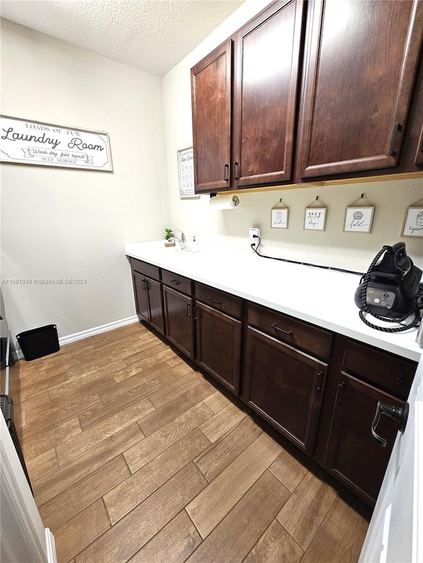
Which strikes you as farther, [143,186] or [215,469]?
[143,186]

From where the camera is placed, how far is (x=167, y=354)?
215 cm

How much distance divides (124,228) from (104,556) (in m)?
2.30

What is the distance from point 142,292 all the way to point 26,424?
4.31ft

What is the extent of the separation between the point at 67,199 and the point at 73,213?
0.12 m

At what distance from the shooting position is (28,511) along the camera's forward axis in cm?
71

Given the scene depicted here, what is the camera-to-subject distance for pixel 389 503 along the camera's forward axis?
548 mm

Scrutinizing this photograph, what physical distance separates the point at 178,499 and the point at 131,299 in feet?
6.42

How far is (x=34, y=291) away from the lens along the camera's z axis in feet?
6.81

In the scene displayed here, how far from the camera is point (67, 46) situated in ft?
6.02

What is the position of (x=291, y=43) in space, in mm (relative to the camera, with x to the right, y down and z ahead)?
(367, -1090, 1060)

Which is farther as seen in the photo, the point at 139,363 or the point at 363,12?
the point at 139,363

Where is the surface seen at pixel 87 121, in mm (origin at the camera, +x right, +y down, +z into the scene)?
(-1090, -1406, 2039)

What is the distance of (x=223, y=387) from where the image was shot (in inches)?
68.8

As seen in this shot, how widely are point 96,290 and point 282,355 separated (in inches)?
79.5

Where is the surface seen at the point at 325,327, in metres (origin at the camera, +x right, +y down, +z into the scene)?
(0.46, 0.18, 0.93)

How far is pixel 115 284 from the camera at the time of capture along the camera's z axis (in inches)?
99.5

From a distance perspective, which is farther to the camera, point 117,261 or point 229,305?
point 117,261

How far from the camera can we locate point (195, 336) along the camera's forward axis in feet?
5.78

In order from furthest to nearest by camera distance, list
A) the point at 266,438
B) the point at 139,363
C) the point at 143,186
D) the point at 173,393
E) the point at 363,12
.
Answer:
the point at 143,186 > the point at 139,363 > the point at 173,393 > the point at 266,438 > the point at 363,12

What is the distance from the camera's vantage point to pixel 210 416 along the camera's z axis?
151cm

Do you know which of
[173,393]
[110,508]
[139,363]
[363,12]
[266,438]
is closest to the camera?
[363,12]

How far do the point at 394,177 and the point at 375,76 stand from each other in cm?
42
